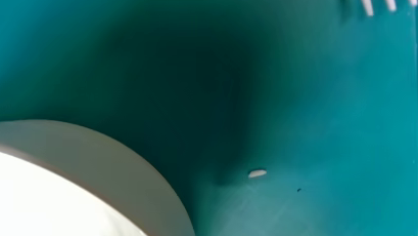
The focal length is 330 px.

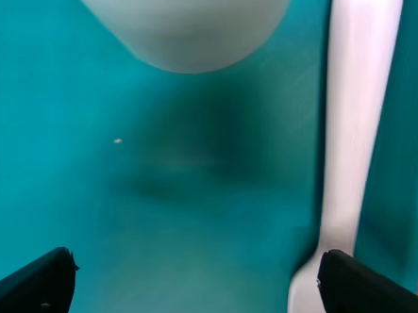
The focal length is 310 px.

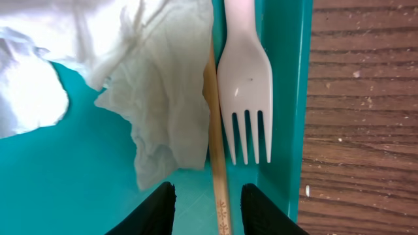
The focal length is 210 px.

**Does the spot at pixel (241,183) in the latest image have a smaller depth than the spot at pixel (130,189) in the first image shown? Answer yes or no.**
no

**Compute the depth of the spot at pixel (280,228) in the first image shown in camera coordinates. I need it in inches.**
4.7 in

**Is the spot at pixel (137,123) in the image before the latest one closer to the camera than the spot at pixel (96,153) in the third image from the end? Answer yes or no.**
no

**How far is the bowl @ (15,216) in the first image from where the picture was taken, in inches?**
4.3 in

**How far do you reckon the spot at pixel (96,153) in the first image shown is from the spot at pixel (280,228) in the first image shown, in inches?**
2.8 in

